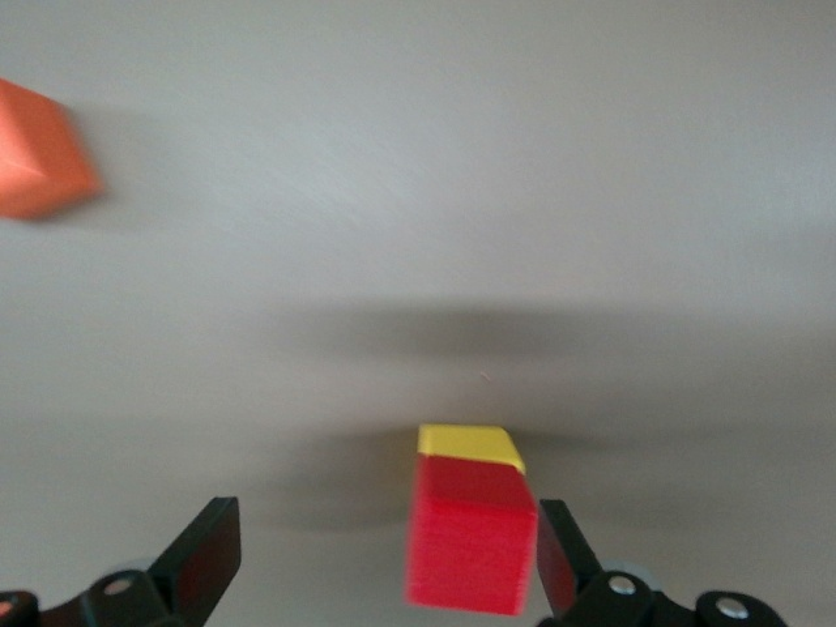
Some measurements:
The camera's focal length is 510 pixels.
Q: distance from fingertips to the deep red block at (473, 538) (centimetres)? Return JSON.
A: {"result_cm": 6.1}
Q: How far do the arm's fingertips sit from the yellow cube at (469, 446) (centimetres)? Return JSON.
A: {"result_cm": 11.5}
